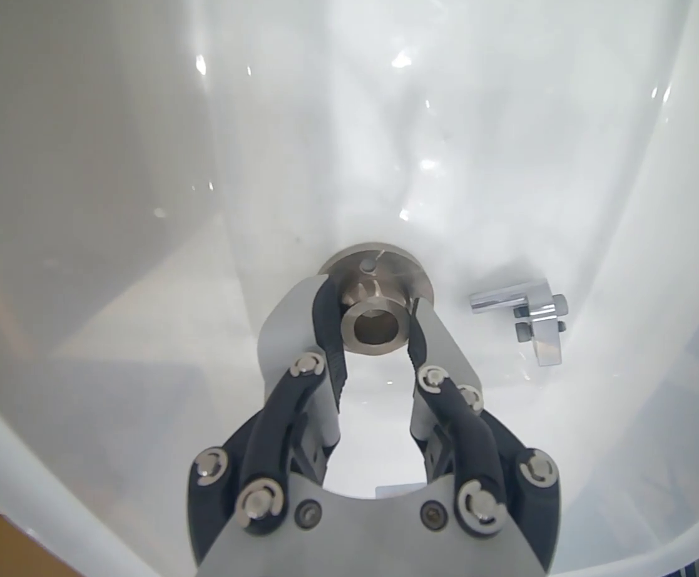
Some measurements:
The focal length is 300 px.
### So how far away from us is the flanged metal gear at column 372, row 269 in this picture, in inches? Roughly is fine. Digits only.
5

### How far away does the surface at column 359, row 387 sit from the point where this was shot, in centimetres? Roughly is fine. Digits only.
17

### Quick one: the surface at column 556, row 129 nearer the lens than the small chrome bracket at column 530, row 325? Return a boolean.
true

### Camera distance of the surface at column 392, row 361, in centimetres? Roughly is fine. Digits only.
16

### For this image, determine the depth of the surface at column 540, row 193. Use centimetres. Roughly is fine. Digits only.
13

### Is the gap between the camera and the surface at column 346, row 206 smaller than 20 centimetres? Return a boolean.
true

